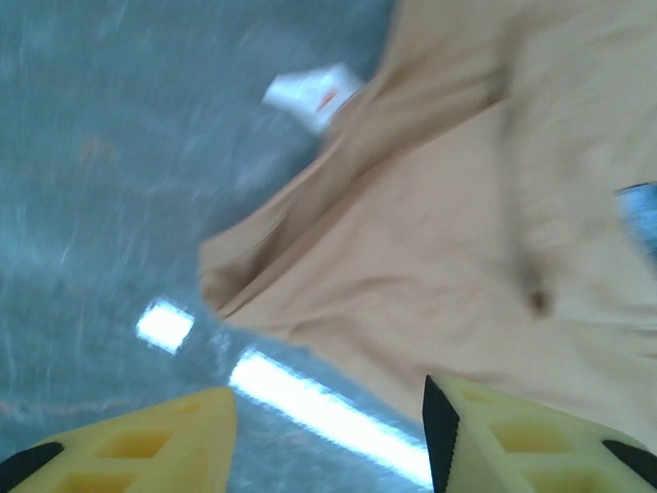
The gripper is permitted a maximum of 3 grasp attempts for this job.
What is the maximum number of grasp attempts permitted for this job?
3 grasp attempts
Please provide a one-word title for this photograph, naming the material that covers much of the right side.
Fabric
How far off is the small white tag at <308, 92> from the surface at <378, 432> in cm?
18.1cm
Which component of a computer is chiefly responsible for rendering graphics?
The graphics processing unit (GPU)
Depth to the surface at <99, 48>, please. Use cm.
18.2cm
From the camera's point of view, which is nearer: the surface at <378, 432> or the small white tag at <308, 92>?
the small white tag at <308, 92>
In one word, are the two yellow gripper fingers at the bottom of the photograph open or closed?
Open
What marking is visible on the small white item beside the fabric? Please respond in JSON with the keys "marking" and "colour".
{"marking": "small blurry mark", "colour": "orange-red"}
